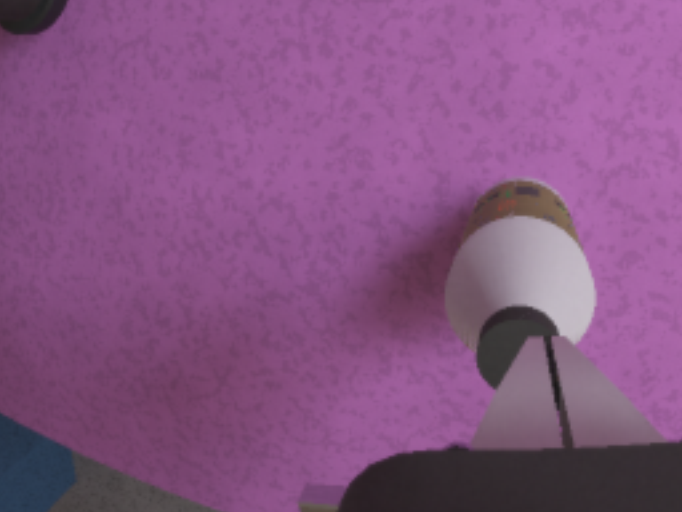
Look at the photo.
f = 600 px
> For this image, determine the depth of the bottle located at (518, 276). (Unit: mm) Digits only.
221
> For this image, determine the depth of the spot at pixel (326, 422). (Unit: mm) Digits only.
457
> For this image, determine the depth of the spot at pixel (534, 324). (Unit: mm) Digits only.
192
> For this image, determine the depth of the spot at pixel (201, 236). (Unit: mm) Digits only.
442
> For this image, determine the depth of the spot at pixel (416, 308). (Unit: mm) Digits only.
408
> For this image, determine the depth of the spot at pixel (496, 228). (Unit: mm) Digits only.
248
